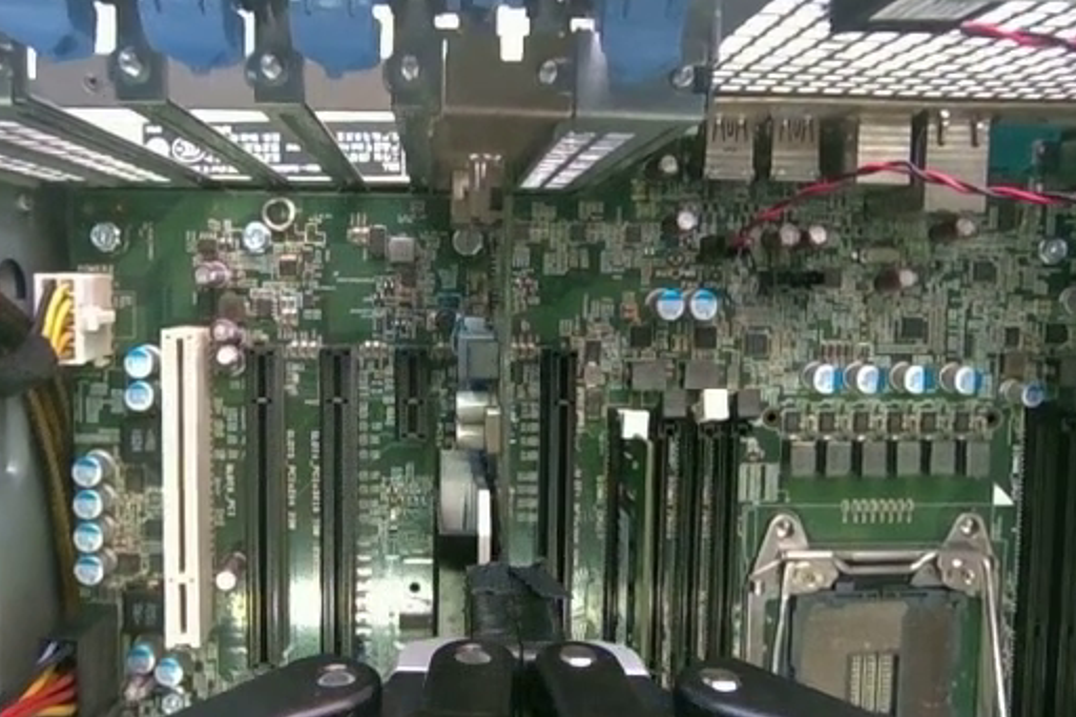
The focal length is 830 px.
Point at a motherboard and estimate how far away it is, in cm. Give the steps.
Pixel: (740, 425)
Endpoints: (76, 420), (1021, 456)
Span in pixels = sqrt((1021 - 76)^2 + (456 - 420)^2) = 946 px
Real span: about 27.3 cm
Distance from the camera = focal length * real span / span in pixels = 830 * 27.3 / 946 = 24.0 cm
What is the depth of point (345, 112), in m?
0.13
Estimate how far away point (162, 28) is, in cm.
10.9
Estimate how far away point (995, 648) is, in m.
0.24
